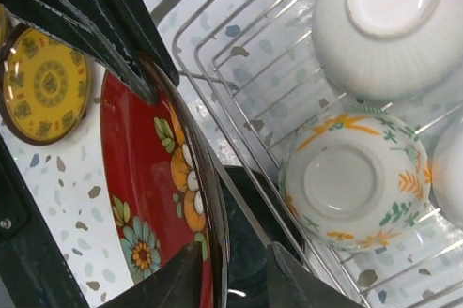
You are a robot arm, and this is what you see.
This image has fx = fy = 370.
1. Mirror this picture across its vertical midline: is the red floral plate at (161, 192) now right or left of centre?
right
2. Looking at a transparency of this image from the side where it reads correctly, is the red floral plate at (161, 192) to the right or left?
left
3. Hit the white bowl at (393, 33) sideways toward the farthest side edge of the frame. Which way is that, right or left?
left
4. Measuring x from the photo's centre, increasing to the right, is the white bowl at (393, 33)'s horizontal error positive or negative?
positive
